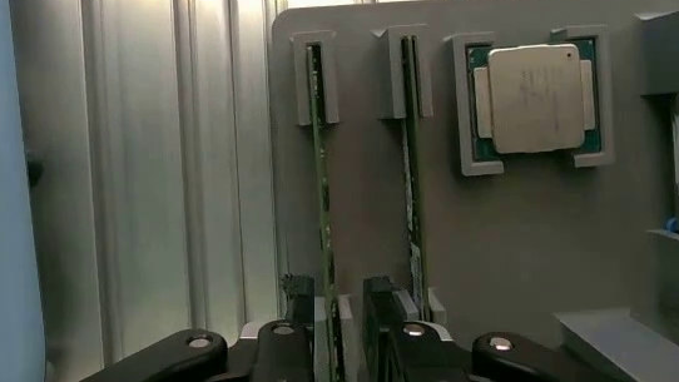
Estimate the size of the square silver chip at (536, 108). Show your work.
Real size ≈ 4.3 cm
Edges: (533, 45), (539, 151)
Apparent size = √((539 − 533)² + (151 − 45)²) = 106 px
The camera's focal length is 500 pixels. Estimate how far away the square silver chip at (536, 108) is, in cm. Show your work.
Depth = focal length × real size / apparent size = 500 × 4.3 / 106 = 20.3 cm
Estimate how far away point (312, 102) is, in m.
0.19
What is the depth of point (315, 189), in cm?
21.3
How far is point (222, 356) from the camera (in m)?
0.10
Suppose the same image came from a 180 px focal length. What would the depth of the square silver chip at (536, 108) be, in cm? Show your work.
Depth = focal length × real size / apparent size = 180 × 4.3 / 106 = 7.3 cm
